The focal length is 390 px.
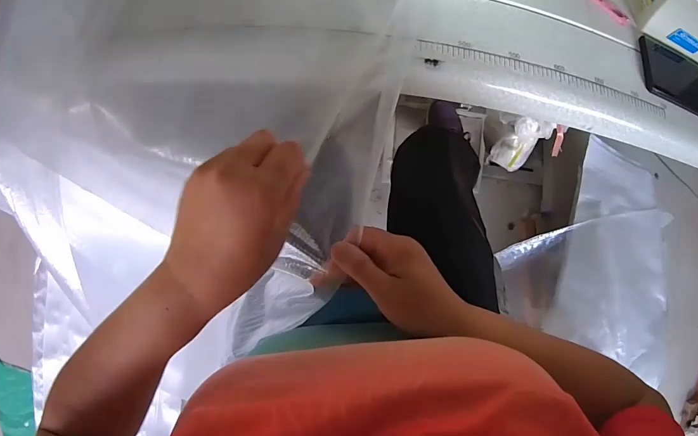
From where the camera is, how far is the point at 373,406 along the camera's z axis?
0.184 meters

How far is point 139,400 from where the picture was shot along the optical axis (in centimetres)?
23.7

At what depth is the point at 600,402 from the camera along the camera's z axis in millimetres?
229

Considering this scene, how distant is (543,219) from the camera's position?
0.961 metres

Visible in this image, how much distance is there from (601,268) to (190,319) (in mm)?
775

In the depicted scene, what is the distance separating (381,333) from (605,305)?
0.624m

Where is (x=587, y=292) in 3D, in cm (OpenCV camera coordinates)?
(49.7, 14.6, 69.2)

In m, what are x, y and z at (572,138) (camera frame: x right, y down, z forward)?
(0.617, -0.232, 0.943)

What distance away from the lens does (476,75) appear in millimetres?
322

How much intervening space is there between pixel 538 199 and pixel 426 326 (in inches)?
34.34

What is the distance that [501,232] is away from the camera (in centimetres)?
100.8

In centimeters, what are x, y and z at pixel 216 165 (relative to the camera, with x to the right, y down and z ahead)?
(-7.6, -3.1, 21.4)

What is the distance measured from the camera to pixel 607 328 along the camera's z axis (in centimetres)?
65.3

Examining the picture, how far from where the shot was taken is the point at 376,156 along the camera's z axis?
30.3 cm

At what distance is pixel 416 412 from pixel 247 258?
0.416ft

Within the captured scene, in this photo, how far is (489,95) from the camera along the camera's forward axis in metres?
0.335
